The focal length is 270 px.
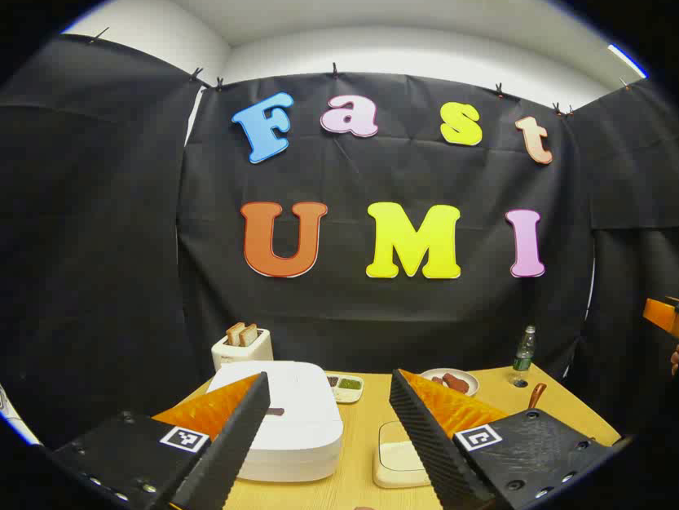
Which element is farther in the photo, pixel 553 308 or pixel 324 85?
pixel 324 85

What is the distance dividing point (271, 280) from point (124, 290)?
0.542 m

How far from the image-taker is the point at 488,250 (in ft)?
2.859

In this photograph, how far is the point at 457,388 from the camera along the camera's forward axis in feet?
2.030

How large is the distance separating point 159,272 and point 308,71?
3.862 ft

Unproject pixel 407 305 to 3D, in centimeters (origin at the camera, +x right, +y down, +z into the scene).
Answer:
(24.1, 20.3, 88.6)

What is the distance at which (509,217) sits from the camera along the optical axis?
0.859m

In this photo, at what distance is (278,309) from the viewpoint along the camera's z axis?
0.880 m

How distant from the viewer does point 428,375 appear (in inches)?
28.03

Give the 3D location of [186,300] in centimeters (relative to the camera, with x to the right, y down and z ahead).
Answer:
(-58.9, 19.5, 85.9)

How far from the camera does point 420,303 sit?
88.4 centimetres

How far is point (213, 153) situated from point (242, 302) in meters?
0.689

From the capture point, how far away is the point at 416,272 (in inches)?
35.25

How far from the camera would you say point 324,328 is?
0.881m

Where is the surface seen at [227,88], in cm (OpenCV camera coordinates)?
(-52.9, -90.6, 90.8)

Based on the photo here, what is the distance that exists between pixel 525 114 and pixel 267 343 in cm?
158.0

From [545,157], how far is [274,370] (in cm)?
138.8

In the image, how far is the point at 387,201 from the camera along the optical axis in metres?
0.913

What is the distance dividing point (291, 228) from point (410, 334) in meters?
0.611
